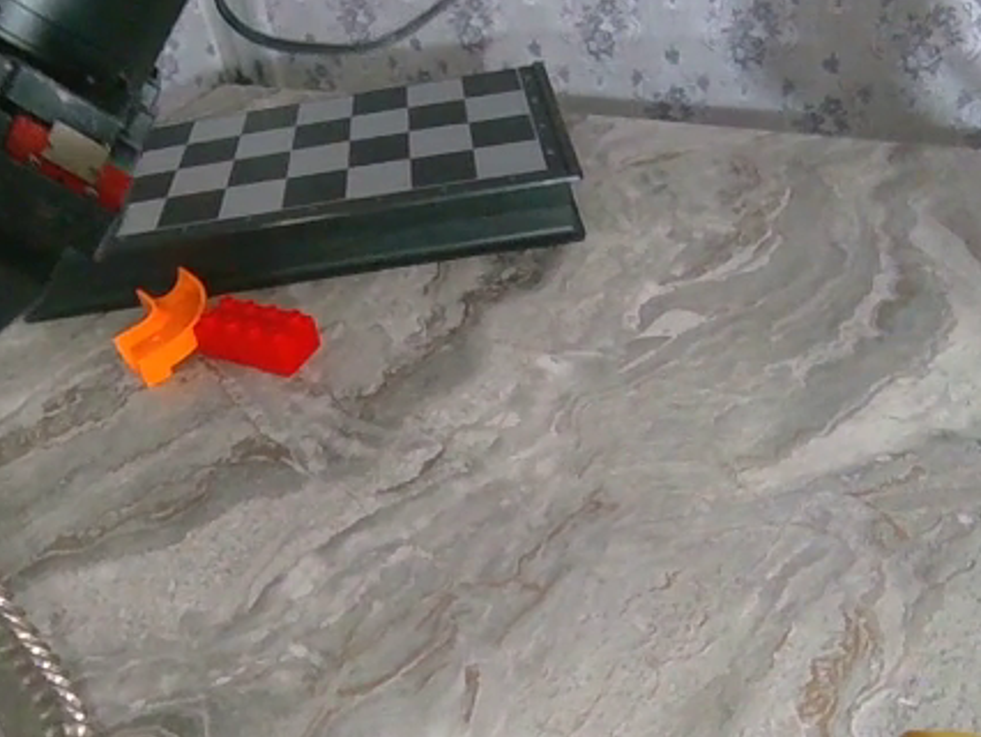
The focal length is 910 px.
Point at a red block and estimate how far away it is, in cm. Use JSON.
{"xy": [265, 337], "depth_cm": 48.6}
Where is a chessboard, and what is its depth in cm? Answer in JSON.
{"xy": [450, 169], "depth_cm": 54.7}
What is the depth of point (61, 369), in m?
0.53
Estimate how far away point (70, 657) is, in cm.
37.2
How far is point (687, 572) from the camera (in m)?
0.36
